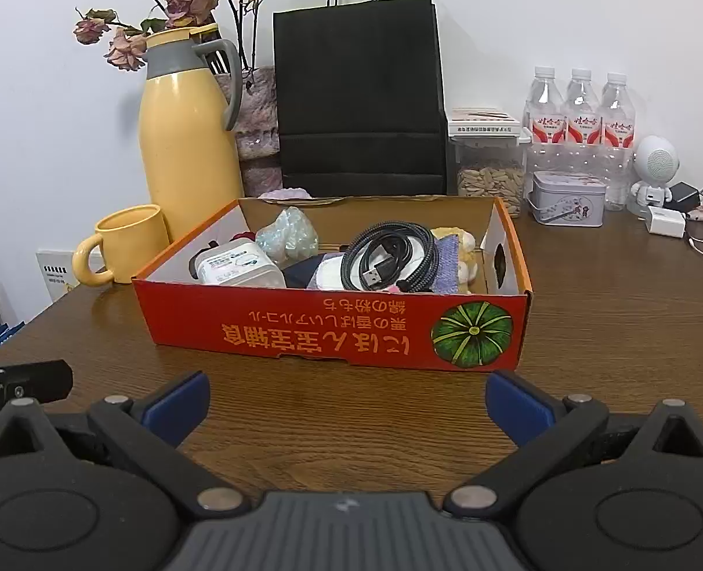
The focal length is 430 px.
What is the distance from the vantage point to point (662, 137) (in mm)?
568

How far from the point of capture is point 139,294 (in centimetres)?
35.1

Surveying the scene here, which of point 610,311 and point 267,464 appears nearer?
point 267,464

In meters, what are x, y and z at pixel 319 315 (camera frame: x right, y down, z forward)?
(-0.024, 0.022, 0.317)

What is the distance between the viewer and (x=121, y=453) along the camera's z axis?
0.220 ft

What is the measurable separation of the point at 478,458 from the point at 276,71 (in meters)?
0.59

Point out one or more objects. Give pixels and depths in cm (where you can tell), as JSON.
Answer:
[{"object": "red cardboard box", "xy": [333, 338], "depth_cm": 32.6}, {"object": "seed jar", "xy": [484, 168], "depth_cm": 57.6}, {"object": "tin", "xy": [568, 197], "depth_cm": 54.4}, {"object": "white pack", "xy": [238, 264], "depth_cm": 36.3}, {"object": "pale crinkled wrap", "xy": [287, 232], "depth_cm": 43.8}, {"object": "coiled black cable", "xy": [394, 255]}]

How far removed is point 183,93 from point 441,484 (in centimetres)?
52.7

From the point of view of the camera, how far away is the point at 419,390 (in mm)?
307

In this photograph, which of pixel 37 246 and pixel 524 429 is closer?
pixel 524 429

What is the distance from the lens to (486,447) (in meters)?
0.25

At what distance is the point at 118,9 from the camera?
69.4 centimetres

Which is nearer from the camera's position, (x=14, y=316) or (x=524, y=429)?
(x=524, y=429)

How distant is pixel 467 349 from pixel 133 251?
41.0 cm

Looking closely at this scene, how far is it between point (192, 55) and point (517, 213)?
0.51 meters

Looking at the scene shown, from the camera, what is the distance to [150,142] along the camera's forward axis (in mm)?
511

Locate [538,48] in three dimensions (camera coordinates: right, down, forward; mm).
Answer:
(300, -374, 569)

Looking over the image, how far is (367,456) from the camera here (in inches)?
10.14
